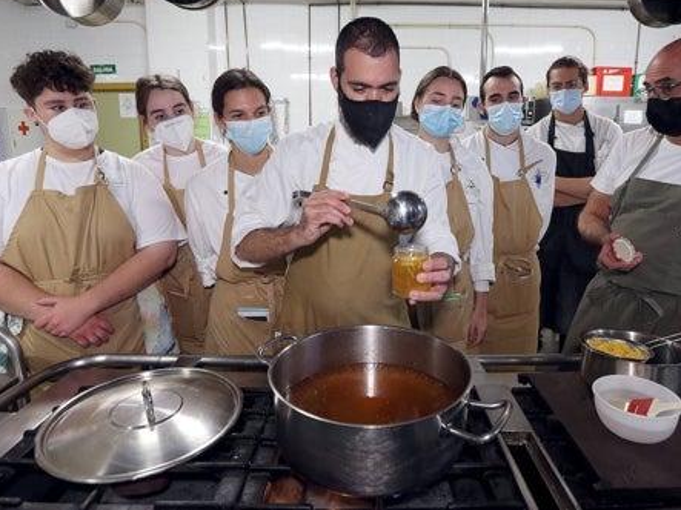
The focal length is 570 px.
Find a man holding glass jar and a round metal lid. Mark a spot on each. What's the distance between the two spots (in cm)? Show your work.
Man holding glass jar: pixel (340, 177), depth: about 180.4 cm
Round metal lid: pixel (137, 426), depth: about 101.4 cm
Gap across the image: about 58.5 cm
Depth gap = 180.4 - 101.4 = 79.0 cm
Total distance = sqrt(gap across the image^2 + depth gap^2) = sqrt(58.5^2 + 79.0^2) = 98.3 cm
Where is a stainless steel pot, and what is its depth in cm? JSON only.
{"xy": [372, 443], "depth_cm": 87.4}
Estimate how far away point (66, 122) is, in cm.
186.4
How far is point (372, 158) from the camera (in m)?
1.819
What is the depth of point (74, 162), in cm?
191.4
